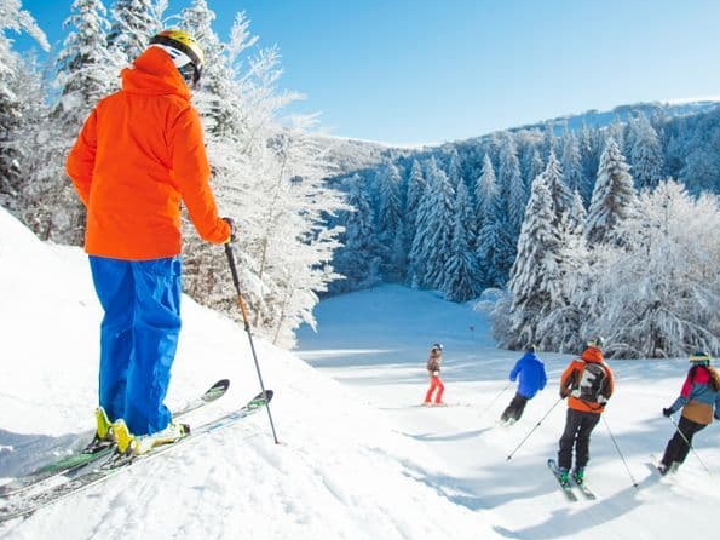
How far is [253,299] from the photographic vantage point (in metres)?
14.5

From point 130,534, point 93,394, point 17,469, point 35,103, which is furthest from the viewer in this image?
point 35,103

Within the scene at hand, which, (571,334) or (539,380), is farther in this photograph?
(571,334)

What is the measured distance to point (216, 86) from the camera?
50.4 feet

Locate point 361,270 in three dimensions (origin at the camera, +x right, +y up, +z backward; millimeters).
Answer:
(506, -47, -64215)

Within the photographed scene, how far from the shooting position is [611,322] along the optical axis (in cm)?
2077

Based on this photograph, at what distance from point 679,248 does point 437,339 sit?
2257 centimetres

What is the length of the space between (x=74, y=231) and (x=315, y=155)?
8.14m

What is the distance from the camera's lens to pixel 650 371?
43.9ft

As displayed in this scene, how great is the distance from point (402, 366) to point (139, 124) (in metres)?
21.3

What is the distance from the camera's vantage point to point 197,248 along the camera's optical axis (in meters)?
14.3

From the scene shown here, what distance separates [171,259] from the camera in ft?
9.60

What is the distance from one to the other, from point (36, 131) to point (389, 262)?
54983 mm

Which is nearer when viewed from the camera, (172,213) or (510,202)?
(172,213)

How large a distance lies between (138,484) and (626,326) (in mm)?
22915

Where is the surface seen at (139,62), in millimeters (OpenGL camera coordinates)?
(-1314, 1264, -2878)

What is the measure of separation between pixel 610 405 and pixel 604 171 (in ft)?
82.3

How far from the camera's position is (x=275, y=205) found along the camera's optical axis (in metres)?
15.6

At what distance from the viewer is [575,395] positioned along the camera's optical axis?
16.9 feet

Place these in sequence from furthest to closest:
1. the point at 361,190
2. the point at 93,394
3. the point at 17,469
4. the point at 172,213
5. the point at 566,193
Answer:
the point at 361,190 → the point at 566,193 → the point at 93,394 → the point at 172,213 → the point at 17,469

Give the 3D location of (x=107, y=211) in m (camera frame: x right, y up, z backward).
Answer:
(-1.44, 0.34, -2.78)

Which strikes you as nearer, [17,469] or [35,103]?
[17,469]

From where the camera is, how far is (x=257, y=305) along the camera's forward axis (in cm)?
1506
